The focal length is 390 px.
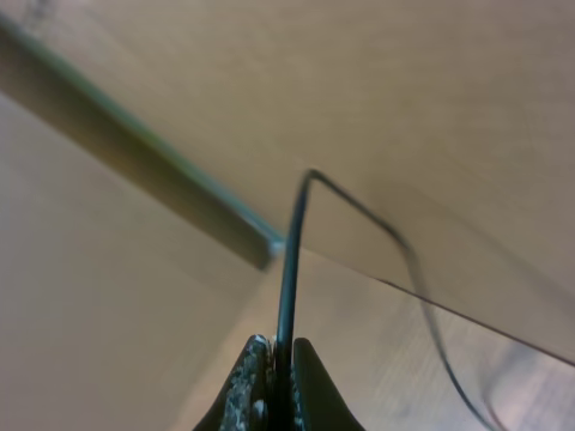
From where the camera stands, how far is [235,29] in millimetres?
175

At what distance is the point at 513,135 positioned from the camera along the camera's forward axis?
0.444ft

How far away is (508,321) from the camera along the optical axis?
0.34 metres

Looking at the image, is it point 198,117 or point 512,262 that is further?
point 198,117

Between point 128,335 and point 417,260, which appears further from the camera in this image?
point 128,335

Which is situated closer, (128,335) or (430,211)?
(430,211)

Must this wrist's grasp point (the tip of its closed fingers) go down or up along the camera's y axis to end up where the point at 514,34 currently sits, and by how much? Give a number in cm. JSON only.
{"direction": "up", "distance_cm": 8.0}

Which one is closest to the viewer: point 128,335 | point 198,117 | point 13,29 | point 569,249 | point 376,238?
point 569,249

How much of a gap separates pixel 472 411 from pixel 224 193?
1.370ft

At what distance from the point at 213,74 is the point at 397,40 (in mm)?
138

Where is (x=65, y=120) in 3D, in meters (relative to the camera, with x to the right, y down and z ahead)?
(-0.257, -0.110, 0.448)

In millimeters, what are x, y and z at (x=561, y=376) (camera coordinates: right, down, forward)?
(238, 140, 335)

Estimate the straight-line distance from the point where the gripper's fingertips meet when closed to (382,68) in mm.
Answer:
105

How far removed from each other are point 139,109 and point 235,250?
0.906 feet

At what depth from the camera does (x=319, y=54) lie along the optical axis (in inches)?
6.12

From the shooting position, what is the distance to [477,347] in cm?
38.8

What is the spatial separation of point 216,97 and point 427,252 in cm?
19.1

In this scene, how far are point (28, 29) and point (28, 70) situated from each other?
42 mm

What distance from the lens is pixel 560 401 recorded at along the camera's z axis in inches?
12.85

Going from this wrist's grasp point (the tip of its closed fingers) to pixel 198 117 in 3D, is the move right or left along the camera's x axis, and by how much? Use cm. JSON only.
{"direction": "left", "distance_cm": 7.6}

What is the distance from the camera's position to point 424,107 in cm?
14.9

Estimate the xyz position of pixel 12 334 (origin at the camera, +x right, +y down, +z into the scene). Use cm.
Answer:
(-32.6, 14.1, 45.9)

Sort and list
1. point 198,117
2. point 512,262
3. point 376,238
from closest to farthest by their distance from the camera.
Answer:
point 512,262
point 198,117
point 376,238

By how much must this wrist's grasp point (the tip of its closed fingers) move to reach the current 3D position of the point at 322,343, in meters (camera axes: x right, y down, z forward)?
(0.046, 0.132, 0.413)

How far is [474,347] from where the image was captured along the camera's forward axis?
15.35 inches

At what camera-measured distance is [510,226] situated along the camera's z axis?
0.19 metres

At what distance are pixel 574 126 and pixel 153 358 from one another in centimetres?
59.1
